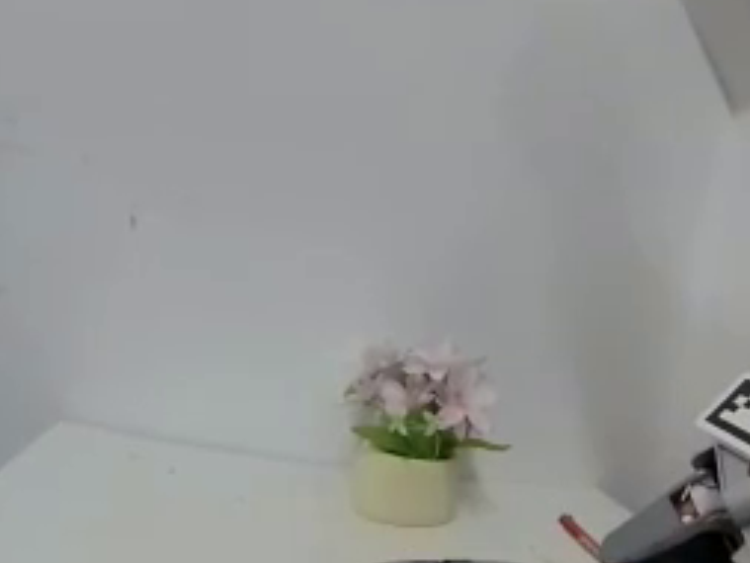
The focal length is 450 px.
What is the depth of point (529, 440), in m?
0.67
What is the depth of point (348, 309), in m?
0.56
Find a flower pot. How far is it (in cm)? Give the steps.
Pixel: (401, 493)
Edges: (354, 482), (453, 499)
Size in the image = sqrt((453 - 354)^2 + (499 - 482)^2) = 100 px
True size ≈ 11.3 cm
Depth = focal length * true size / size in the image = 450 * 11.3 / 100 = 50.9 cm
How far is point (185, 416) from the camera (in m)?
0.52
